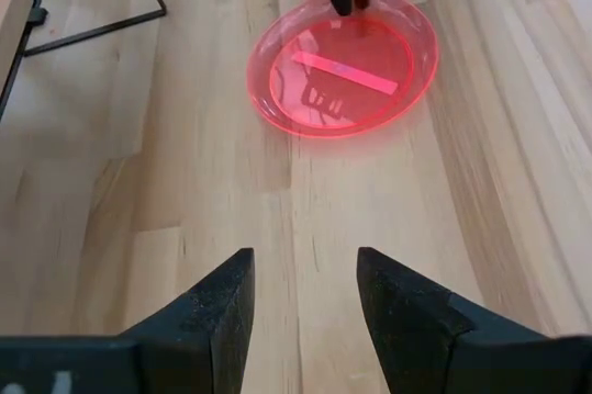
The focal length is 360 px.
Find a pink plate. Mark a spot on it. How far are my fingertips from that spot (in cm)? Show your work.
Where the fingertips would meet: at (311, 260), depth ≈ 10.9 cm
Pink plate: at (341, 70), depth ≈ 31.0 cm
Ahead = object depth - fingertip depth = 31.0 - 10.9 = 20.1 cm
Right of the fingertips ≈ 4.6 cm
Down from the fingertips ≈ -13.1 cm
Total distance = √(ahead² + right² + down²) = √(20.1² + 4.6² + (-13.1)²) = 24.4 cm
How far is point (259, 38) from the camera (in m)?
0.35
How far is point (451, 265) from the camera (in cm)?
22.7
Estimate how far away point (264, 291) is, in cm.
25.1
